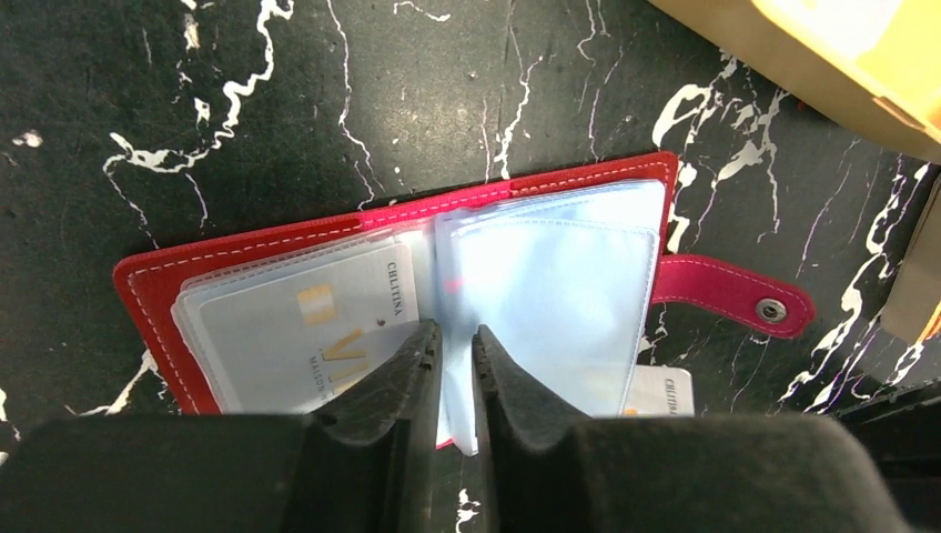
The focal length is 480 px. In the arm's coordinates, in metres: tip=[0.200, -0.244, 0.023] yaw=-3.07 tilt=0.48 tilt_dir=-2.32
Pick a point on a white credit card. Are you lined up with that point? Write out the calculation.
White credit card: pixel (661, 383)
Spot straight below the gripper: (454, 328)
Error right in the picture ~ 0.055 m
Error up in the picture ~ -0.013 m
Picture right, in the arm's axes = (cos(yaw), sin(yaw)) = (cos(-3.07), sin(-3.07)) = (-0.997, -0.072)
Picture up, in the arm's axes = (-sin(yaw), cos(yaw)) = (0.072, -0.997)
Move = error right * picture right + error up * picture up = 0.055 * (-0.997, -0.072) + (-0.013) * (0.072, -0.997) = (-0.056, 0.009) m
Target = tip + move = (0.200, -0.244) + (-0.056, 0.009) = (0.144, -0.235) m
Length of the move = sqrt((-0.056)**2 + 0.009**2) = 0.057 m
Lined up (within 0.02 m)? 0.057 >= 0.02, so no
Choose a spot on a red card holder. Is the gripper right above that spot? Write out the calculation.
Red card holder: pixel (700, 282)
Spot straight below the gripper: (454, 328)
Error right in the picture ~ 0.096 m
Error up in the picture ~ -0.004 m
Picture right, in the arm's axes = (cos(yaw), sin(yaw)) = (cos(-3.07), sin(-3.07)) = (-0.997, -0.072)
Picture up, in the arm's axes = (-sin(yaw), cos(yaw)) = (0.072, -0.997)
Move = error right * picture right + error up * picture up = 0.096 * (-0.997, -0.072) + (-0.004) * (0.072, -0.997) = (-0.096, -0.003) m
Target = tip + move = (0.200, -0.244) + (-0.096, -0.003) = (0.104, -0.247) m
Length of the move = sqrt((-0.096)**2 + (-0.003)**2) = 0.096 m
Lined up (within 0.02 m)? 0.096 >= 0.02, so no
